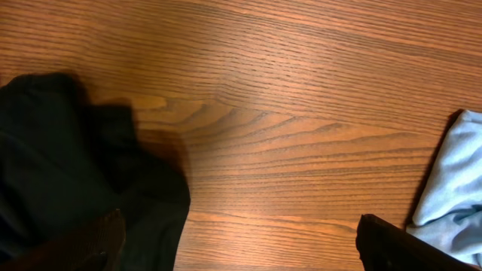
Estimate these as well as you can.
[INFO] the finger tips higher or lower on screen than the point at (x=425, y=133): lower
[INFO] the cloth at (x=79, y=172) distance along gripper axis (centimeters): 11.9
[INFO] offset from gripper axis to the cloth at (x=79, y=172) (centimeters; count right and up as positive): (-15.3, -5.9)
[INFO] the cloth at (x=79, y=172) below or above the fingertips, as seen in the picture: above
